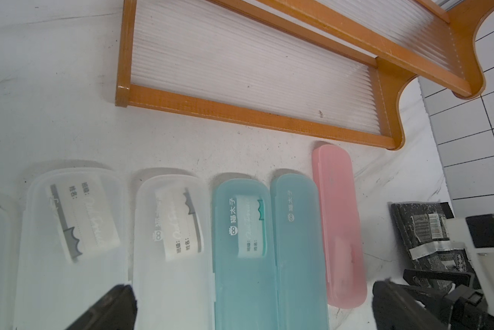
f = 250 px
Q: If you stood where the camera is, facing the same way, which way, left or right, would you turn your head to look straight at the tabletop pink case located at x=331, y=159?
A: right
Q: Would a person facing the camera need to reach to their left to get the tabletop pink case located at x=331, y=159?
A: yes
